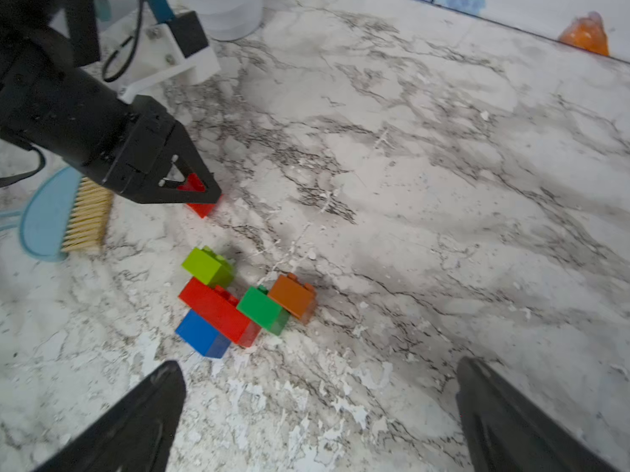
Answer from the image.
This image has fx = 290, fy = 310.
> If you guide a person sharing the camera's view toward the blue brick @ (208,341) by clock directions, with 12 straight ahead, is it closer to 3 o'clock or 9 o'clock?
9 o'clock
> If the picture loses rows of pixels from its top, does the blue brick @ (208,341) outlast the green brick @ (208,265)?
yes
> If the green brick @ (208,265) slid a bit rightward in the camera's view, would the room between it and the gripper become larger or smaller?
smaller
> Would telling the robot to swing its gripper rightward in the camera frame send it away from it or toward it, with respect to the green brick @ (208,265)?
away from it
